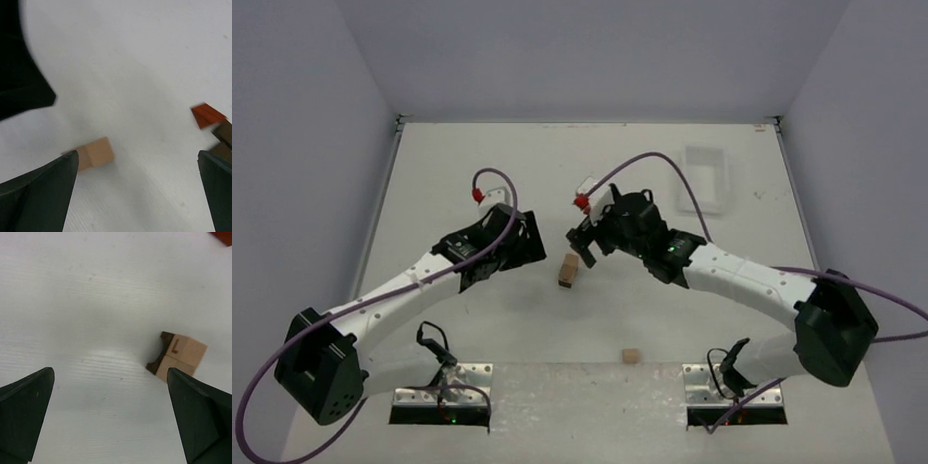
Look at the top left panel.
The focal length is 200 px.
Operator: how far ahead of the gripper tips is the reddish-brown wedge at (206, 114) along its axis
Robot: Estimated 13.4 centimeters.
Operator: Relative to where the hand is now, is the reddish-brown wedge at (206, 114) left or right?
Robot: My answer: right.
